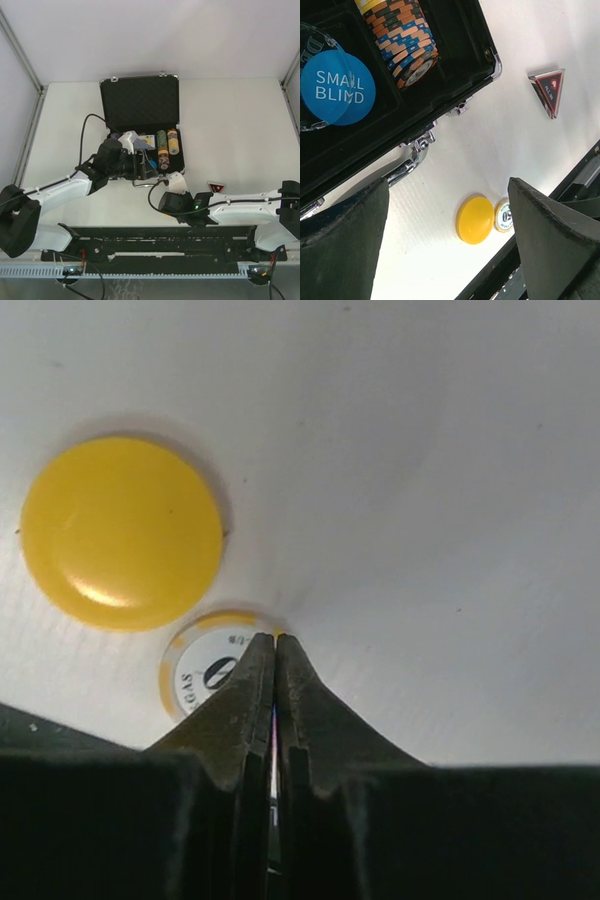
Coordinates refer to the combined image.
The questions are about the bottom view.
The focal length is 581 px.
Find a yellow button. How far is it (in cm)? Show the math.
Pixel: (122, 531)
Edges: (58, 457), (186, 611)
Apparent size = sqrt((186 - 58)**2 + (611 - 457)**2) = 200 px
Actual size ~ 4.9 cm
Depth = focal length * actual size / apparent size = 581 * 4.9 / 200 = 14.2 cm
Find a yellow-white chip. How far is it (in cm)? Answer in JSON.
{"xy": [204, 665], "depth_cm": 16.1}
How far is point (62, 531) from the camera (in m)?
0.144
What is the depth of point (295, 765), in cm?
7.0
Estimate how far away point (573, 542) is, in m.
0.161
